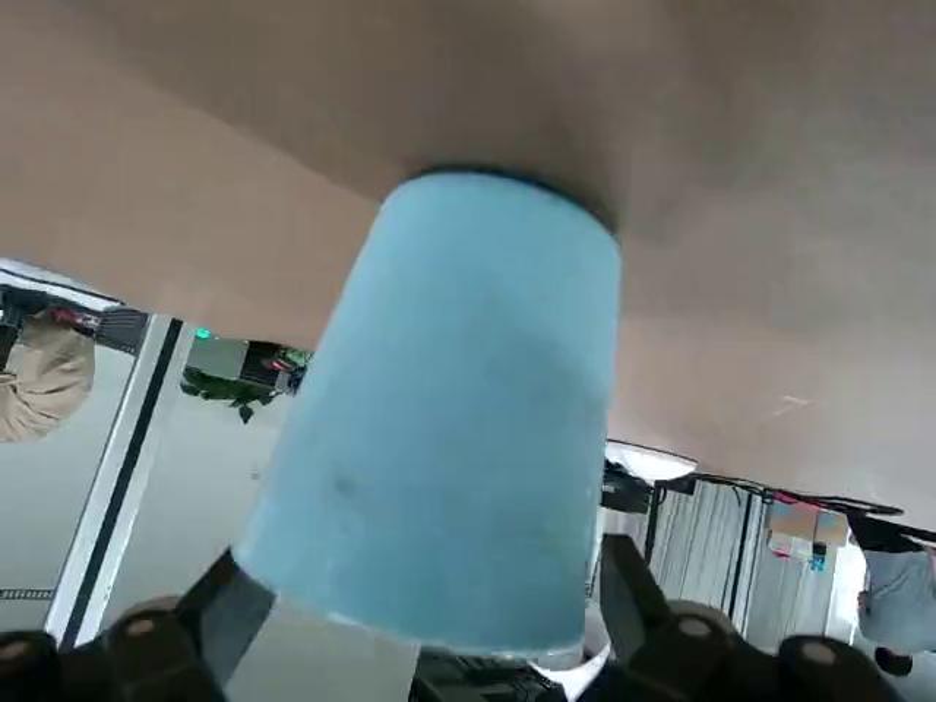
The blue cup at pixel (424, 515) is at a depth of 8.6 cm.
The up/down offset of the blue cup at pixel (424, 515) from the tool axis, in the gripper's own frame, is 3.5 cm up.
